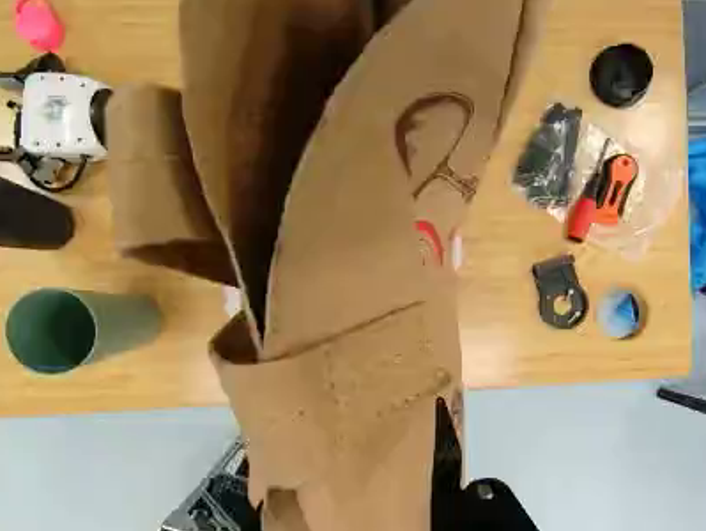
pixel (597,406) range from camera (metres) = 1.273
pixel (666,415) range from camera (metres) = 1.267
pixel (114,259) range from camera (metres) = 0.625
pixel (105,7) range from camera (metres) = 0.652
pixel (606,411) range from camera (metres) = 1.271
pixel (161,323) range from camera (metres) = 0.615
